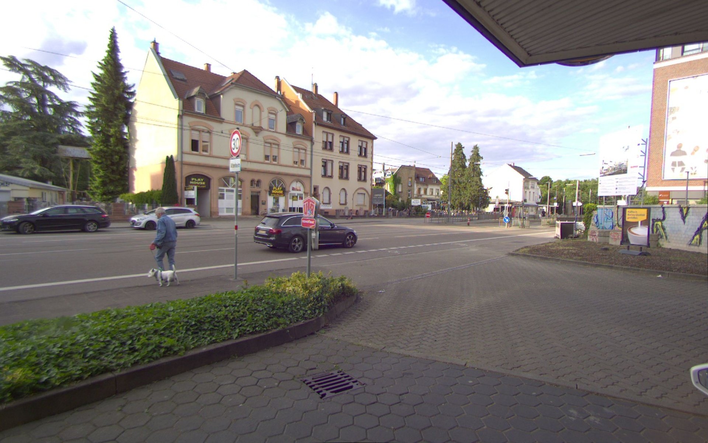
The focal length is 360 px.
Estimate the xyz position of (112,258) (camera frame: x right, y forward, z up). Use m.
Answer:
(-7.12, 10.59, -0.98)

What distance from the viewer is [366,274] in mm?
9553

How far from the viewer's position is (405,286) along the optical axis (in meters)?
7.97

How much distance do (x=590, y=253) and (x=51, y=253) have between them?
17065 millimetres

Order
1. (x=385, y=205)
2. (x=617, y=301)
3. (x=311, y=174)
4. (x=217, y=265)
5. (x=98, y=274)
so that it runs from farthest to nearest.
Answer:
(x=385, y=205) → (x=311, y=174) → (x=217, y=265) → (x=98, y=274) → (x=617, y=301)

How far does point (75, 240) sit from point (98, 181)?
29.8m

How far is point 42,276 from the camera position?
824 cm

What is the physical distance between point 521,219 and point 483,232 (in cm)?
1425

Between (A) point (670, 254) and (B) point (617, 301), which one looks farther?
(A) point (670, 254)

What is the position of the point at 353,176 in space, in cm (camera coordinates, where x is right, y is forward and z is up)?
(-43, 5091, 643)

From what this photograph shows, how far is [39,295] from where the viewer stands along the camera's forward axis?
20.7ft

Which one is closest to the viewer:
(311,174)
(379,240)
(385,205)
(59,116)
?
(379,240)

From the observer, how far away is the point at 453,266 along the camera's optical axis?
10.8m

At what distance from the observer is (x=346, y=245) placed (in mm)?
15747

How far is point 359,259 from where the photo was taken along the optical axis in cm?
1227

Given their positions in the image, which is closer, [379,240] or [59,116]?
[379,240]

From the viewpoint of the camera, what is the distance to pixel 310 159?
1749 inches

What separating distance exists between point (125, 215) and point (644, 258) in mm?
30171

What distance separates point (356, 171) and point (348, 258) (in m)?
39.7

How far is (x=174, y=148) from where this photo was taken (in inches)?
1278

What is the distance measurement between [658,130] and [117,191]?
53836 millimetres

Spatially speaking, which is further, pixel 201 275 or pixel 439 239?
pixel 439 239

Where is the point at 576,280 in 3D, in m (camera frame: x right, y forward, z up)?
(5.04, 8.33, -1.23)
